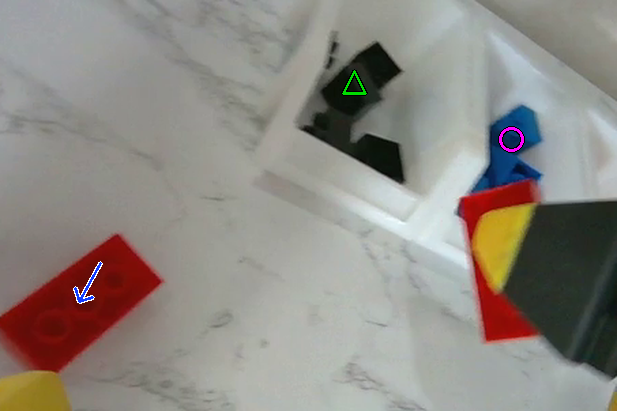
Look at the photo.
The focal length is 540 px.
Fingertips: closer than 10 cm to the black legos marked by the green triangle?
No
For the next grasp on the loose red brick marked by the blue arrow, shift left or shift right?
Left
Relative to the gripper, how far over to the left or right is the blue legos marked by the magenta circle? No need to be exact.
Right by 14 cm
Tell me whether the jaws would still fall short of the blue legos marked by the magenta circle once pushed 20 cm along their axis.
Yes
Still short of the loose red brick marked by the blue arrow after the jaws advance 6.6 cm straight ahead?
Yes
